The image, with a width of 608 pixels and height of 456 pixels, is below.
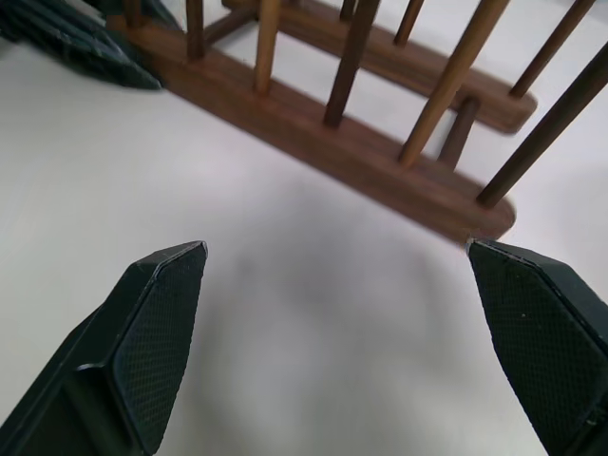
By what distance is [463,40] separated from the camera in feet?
0.415

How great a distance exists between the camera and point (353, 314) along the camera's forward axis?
0.133 metres

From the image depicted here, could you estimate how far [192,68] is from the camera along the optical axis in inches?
7.24

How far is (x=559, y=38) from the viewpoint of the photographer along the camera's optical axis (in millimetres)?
189

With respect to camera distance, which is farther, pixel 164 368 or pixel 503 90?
pixel 503 90

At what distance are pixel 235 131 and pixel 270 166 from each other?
2.8cm

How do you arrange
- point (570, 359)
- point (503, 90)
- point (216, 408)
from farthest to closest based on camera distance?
point (503, 90) → point (216, 408) → point (570, 359)

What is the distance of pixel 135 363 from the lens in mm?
63

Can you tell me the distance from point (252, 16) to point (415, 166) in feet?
0.533

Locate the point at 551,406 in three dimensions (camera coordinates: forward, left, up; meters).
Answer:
(0.068, -0.046, -0.033)

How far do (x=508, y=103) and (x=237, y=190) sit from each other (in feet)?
0.554

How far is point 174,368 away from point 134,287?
0.021 metres

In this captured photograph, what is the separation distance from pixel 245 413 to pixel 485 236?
0.116m

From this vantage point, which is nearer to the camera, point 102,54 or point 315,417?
point 315,417

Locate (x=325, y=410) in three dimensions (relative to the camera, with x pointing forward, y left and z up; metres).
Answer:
(0.113, -0.008, -0.056)

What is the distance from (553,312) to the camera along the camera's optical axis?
0.222 feet

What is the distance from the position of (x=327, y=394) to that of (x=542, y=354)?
0.065 metres

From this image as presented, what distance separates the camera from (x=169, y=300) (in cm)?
7.6

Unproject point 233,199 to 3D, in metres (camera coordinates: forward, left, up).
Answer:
(0.157, 0.027, 0.011)

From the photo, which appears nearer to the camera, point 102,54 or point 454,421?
point 454,421

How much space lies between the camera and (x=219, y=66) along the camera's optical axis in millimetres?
187

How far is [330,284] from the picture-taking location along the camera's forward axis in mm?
139

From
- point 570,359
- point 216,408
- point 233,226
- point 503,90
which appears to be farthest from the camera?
point 503,90
